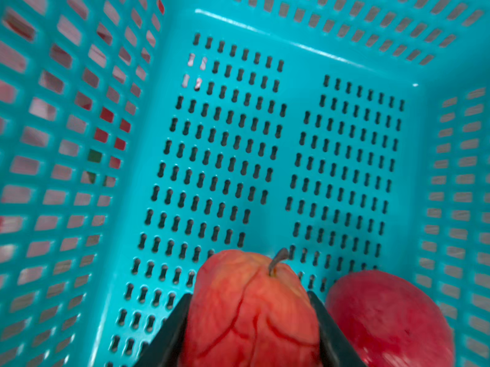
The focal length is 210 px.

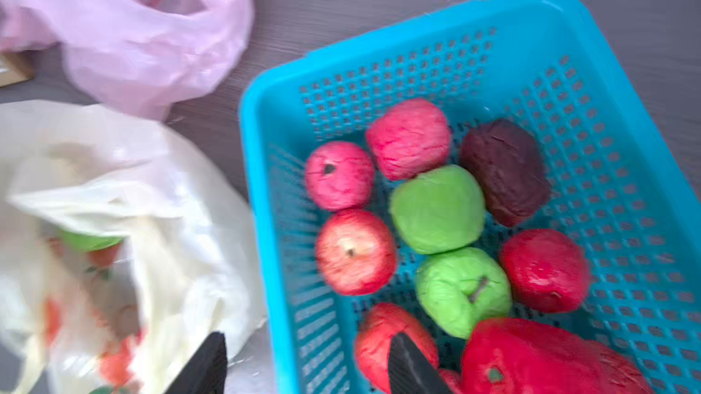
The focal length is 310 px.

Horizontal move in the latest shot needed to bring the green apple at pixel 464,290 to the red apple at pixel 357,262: left.
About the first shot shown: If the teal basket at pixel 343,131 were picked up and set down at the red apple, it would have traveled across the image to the left.
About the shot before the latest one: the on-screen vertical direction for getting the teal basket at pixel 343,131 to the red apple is down
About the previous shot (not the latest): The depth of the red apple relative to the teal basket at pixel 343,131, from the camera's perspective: closer.
